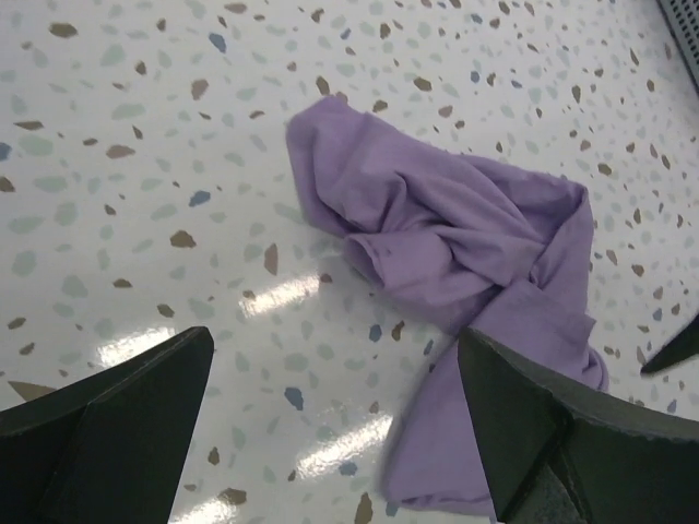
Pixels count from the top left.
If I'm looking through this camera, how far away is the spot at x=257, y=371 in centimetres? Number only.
34.4

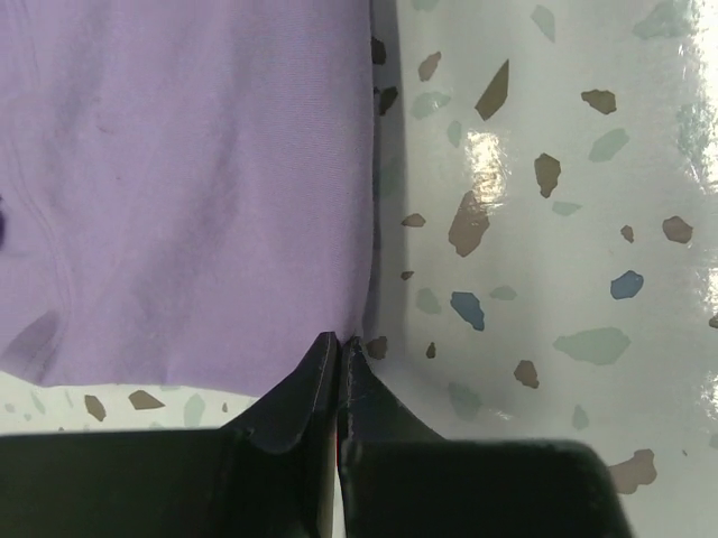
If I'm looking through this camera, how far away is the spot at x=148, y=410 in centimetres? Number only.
23.5

